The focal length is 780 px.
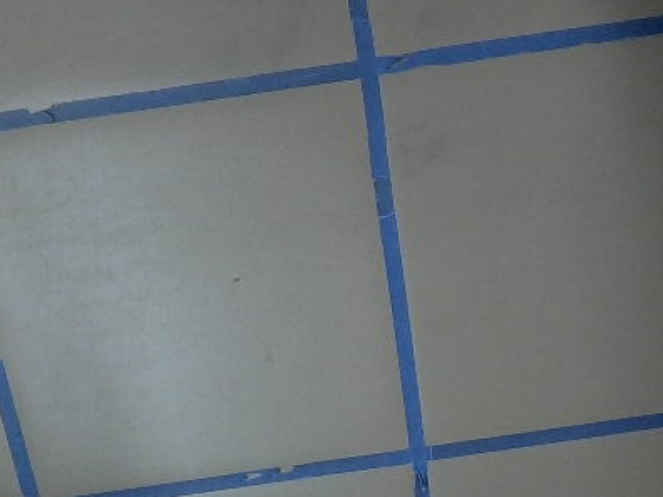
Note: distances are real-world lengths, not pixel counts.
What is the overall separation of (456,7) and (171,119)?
16.9 centimetres

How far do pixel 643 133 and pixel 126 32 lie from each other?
293 mm

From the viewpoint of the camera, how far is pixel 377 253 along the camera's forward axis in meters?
0.46

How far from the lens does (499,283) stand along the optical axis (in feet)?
1.50

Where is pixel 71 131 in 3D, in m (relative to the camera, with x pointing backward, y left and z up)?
(-0.446, 0.145, 0.065)

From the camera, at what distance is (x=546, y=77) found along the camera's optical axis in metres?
0.43

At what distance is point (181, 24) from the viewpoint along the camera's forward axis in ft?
1.42

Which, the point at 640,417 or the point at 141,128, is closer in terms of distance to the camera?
the point at 141,128

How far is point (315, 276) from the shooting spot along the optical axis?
0.46m

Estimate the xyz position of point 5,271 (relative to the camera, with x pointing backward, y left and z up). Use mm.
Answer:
(-464, 189, -14)

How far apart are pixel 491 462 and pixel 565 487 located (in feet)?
0.17

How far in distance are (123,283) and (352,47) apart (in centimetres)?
19.0

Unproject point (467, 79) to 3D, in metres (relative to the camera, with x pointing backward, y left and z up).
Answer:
(-0.434, -0.076, 0.094)

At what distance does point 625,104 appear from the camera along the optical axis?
435 millimetres

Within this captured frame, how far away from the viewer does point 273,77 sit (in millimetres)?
437

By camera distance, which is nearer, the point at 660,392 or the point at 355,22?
the point at 355,22

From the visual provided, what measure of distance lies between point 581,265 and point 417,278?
9.8 centimetres

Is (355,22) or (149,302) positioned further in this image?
(149,302)

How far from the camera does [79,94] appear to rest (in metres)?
0.44

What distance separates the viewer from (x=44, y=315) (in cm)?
46.9

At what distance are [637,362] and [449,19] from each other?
0.23 m
